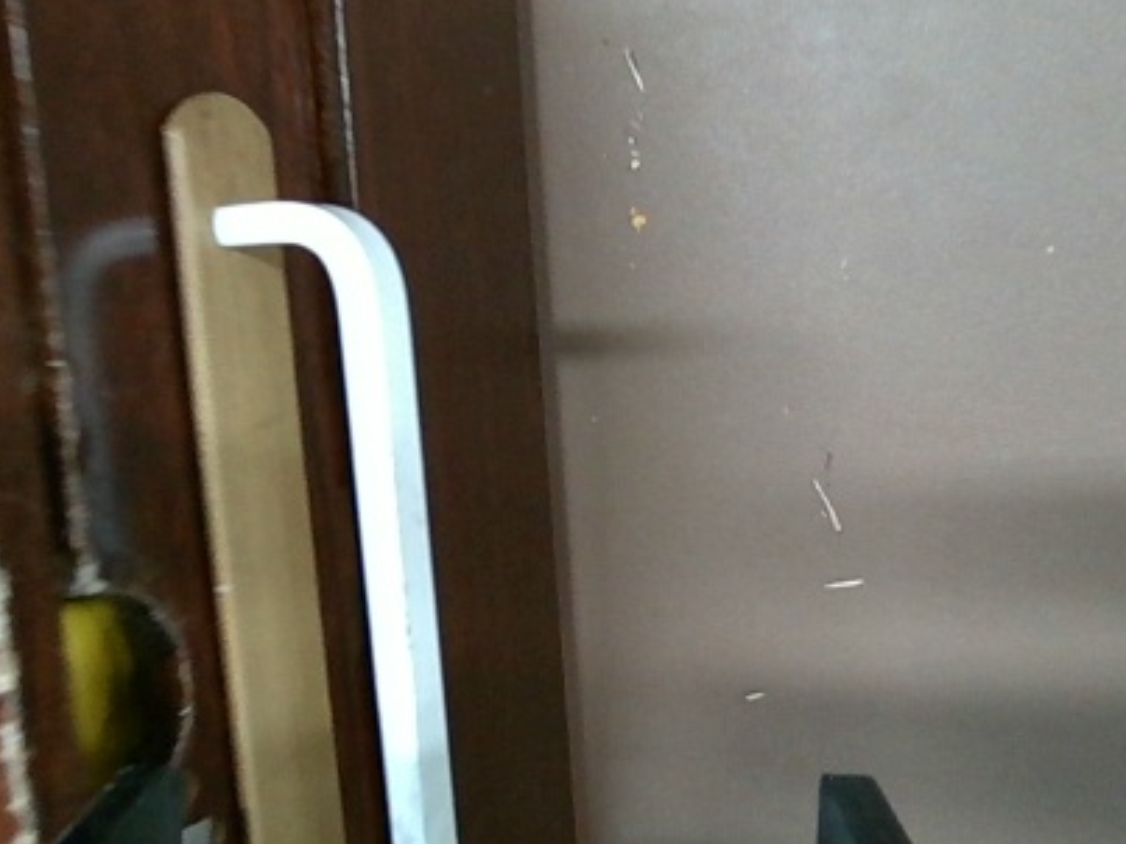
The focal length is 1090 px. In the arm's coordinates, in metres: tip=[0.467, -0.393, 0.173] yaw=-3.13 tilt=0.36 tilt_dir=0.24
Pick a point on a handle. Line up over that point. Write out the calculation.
Handle: at (403, 602)
Going straight down, the gripper lands at: (741, 497)
Offset right in the picture ~ -0.028 m
Offset up in the picture ~ 0.020 m (measured in the arm's xy plane; from this camera angle, the point appears below the landing spot)
Picture right, in the arm's axes = (cos(yaw), sin(yaw)) = (cos(-3.13), sin(-3.13)) = (-1.000, -0.012)
Picture up, in the arm's axes = (-sin(yaw), cos(yaw)) = (0.012, -1.000)
Move = offset right * picture right + offset up * picture up = -0.028 * (-1.000, -0.012) + 0.020 * (0.012, -1.000) = (0.028, -0.020) m
Goal = tip + move = (0.467, -0.393) + (0.028, -0.020) = (0.495, -0.413) m
Length of the move = sqrt(0.028**2 + (-0.020)**2) = 0.034 m
Lined up before the move (within 0.02 m)? 0.034 >= 0.02, so no
